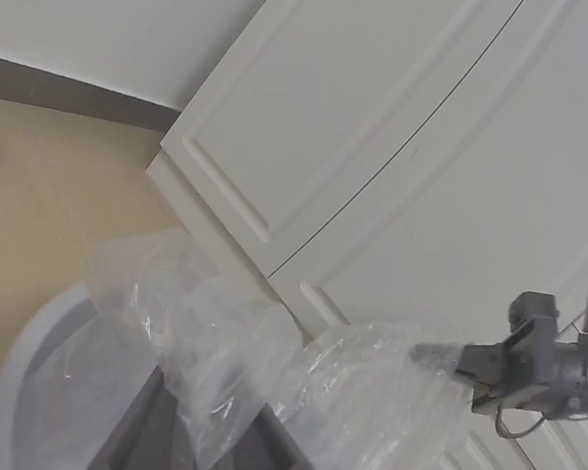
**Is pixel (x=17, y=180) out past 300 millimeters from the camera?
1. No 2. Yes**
2.

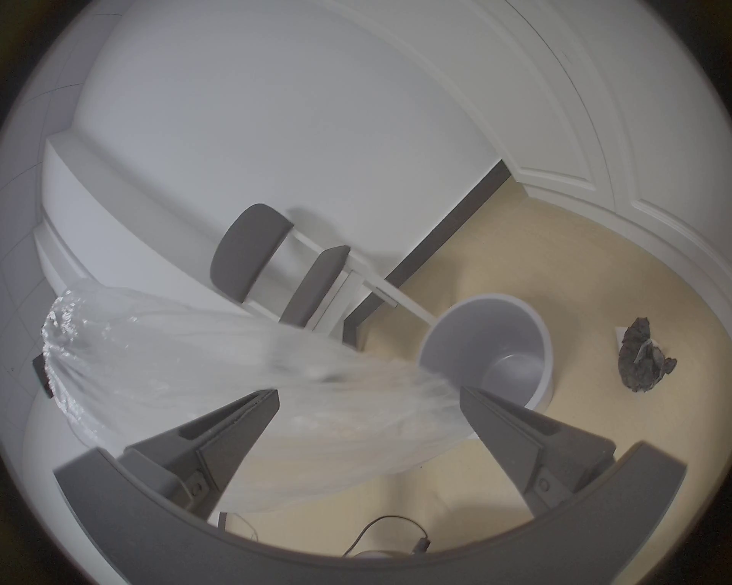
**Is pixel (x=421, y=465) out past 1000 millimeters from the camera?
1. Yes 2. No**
2.

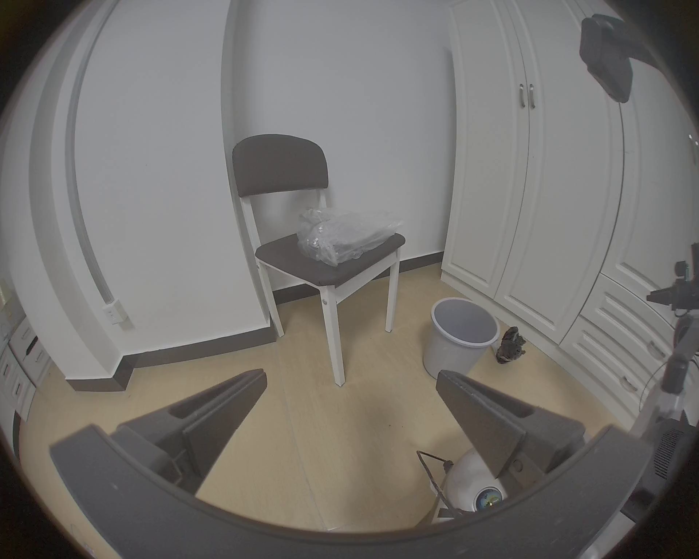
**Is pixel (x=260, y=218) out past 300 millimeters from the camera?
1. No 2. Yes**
2.

